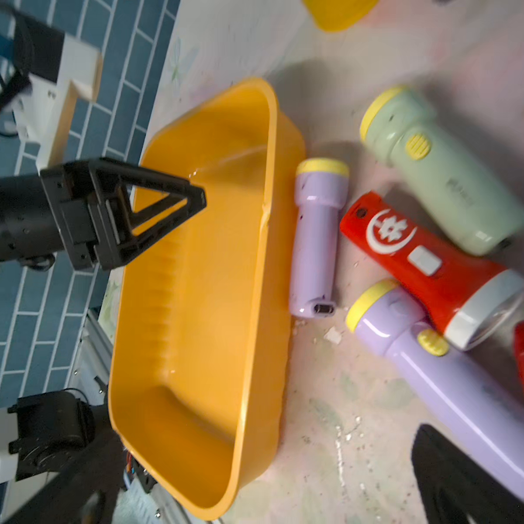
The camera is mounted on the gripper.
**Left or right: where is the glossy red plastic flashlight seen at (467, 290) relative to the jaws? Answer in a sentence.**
For the glossy red plastic flashlight seen at (467, 290), it's right.

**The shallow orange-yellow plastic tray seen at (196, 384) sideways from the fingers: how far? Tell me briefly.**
0.082 meters to the left.

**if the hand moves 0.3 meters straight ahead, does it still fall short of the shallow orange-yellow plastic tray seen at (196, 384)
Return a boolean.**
False

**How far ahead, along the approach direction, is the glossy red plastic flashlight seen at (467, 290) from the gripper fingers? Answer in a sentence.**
I'd say 0.080 meters.

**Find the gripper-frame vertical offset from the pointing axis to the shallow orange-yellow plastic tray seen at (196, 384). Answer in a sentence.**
The up/down offset of the shallow orange-yellow plastic tray seen at (196, 384) from the tool axis, in the end effector's frame, is 0.197 meters down.

